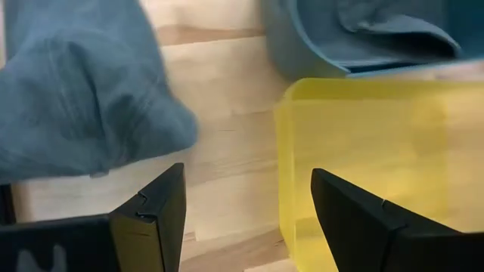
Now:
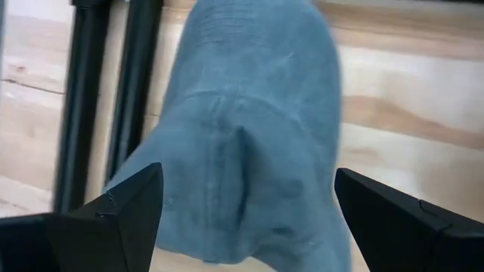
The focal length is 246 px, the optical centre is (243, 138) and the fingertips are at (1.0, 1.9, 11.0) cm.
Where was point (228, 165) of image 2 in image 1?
[71, 71]
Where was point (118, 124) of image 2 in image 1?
out of view
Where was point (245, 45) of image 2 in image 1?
out of view
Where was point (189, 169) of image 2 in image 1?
[40, 85]
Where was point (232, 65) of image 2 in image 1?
[50, 14]
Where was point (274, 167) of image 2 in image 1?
[101, 60]
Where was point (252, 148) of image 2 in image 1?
[83, 53]
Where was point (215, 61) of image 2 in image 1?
[36, 15]
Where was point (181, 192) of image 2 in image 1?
[42, 108]
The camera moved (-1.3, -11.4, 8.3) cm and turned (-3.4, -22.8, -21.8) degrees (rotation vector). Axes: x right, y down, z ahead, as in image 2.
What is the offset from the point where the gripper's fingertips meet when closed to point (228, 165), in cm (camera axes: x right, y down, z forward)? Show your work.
Same point in image 1: (71, 71)
Lens distortion: small
Without the rotation = (71, 71) rotated by (3.4, 22.8, 21.8) degrees = (219, 31)
Disparity in y = 31 - 165 = -134 px
Pixels from centre = 31 - 138 = -107 px
Depth = (focal length * move down - pixels from centre * move ahead) / disparity = (246 * (-11.4) - (-107) * 8.3) / (-134) = (-2804.4 - (-888.1)) / (-134) = -1916.3 / (-134) = 14.3 cm
Right of the camera = (x - centre x) * depth / focal length = (228 - 243) * 14.3 / 246 = -0.9 cm
Down from the camera = (y - centre y) * depth / focal length = (165 - 138) * 14.3 / 246 = 1.6 cm
From the fingertips = (right, down, depth) - fingertips = (-0.9, 1.6, 14.3) - (1.0, 1.9, 11.0) = (-1.9, -0.3, 3.3) cm
If I closed now, would that point be between the fingertips? no
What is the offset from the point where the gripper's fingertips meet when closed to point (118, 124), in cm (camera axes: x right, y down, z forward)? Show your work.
Same point in image 1: out of view, so can't triangulate
Depth ≈ 22.3 cm
Right of the camera ≈ -11.5 cm
Down from the camera ≈ -1.3 cm
From the fingertips = (right, down, depth) - fingertips = (-11.5, -1.3, 22.3) - (1.0, 1.9, 11.0) = (-12.5, -3.2, 11.3) cm
If I closed now, would that point be between the fingertips? no
